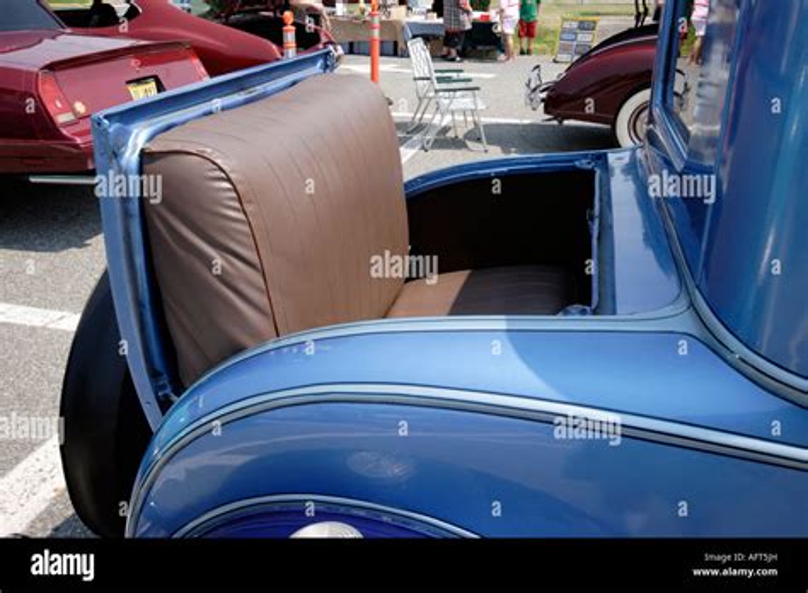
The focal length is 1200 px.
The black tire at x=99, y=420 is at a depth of 3.0 metres.
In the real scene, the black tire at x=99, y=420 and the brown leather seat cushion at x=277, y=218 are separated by 0.8 metres, point to point.
